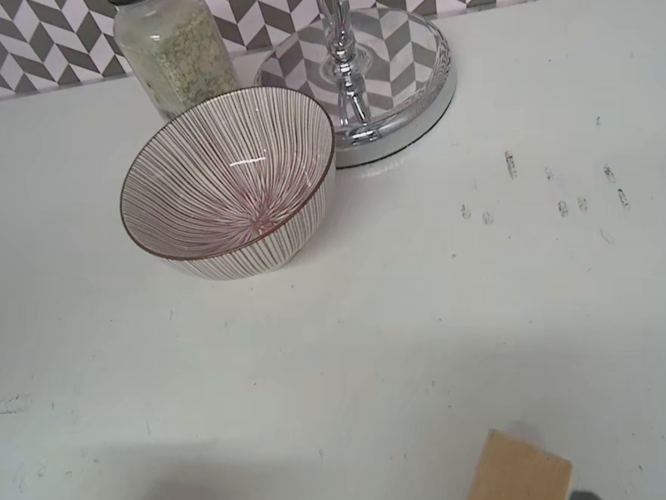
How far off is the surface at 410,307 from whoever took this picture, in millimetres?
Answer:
roughly 253mm
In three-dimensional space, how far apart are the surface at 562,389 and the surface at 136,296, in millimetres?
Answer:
roughly 231mm
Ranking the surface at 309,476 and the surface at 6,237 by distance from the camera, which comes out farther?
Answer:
the surface at 6,237
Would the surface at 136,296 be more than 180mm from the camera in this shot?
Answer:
yes
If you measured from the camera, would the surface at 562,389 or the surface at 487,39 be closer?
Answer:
the surface at 562,389
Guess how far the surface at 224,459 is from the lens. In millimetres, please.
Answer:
roughly 231mm
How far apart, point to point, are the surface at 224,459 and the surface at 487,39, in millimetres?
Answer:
roughly 316mm
